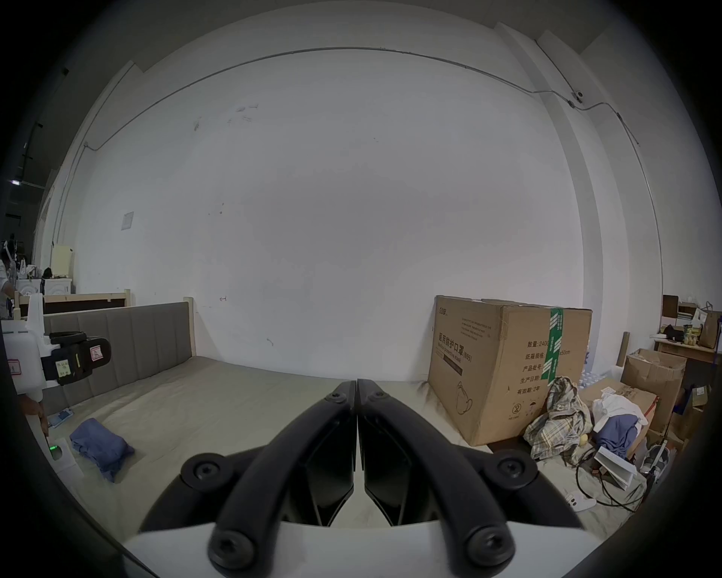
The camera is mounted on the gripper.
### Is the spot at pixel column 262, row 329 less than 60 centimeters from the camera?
no

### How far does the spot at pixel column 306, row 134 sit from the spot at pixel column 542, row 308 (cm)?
roughly 154.8 centimeters

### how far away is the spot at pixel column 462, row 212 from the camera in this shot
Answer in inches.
I'd estimate 44.4 inches.

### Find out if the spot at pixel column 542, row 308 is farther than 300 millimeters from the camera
yes

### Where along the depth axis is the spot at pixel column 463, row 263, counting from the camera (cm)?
That's 113.5 centimeters.

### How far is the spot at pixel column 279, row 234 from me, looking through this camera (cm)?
Around 113.6 centimeters.

